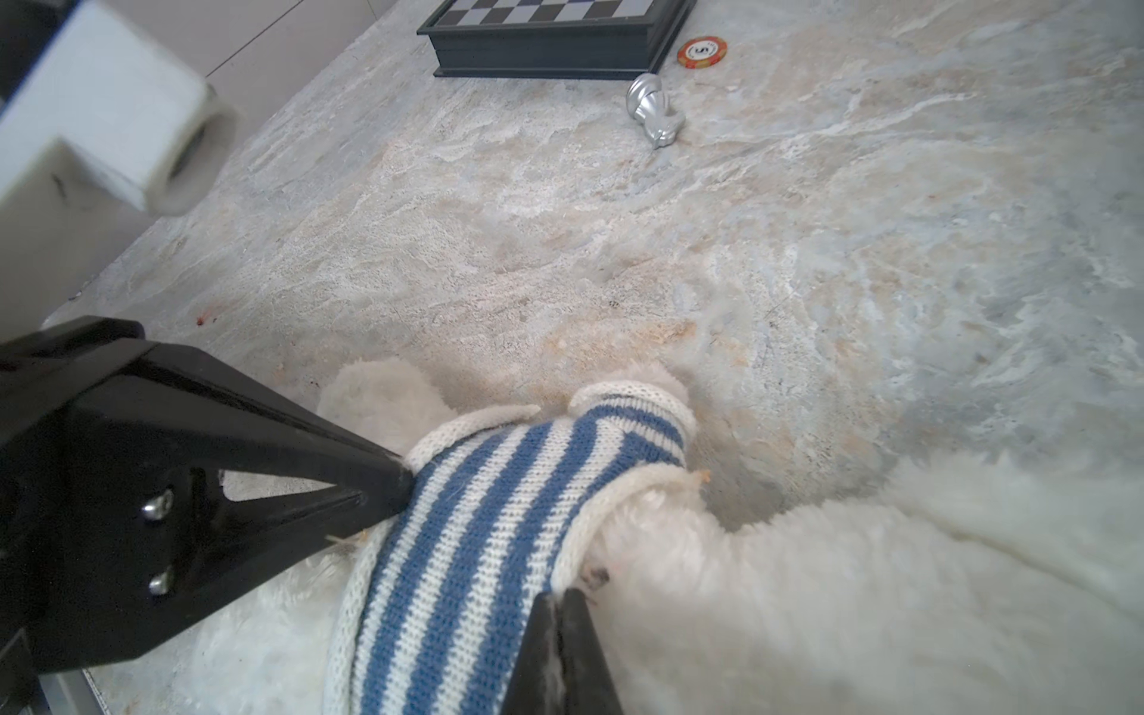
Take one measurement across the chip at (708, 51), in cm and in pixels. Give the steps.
True size: about 4.0 cm
Edges: (677, 55), (726, 50)
Size in the image = sqrt((726 - 677)^2 + (55 - 50)^2) = 49 px
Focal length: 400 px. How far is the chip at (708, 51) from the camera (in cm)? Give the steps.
Depth = focal length * true size / size in the image = 400 * 4.0 / 49 = 32.7 cm
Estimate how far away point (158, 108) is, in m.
0.086
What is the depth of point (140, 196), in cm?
9.2
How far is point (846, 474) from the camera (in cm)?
18.1
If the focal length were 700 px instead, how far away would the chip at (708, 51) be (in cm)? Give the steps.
Depth = focal length * true size / size in the image = 700 * 4.0 / 49 = 57.1 cm
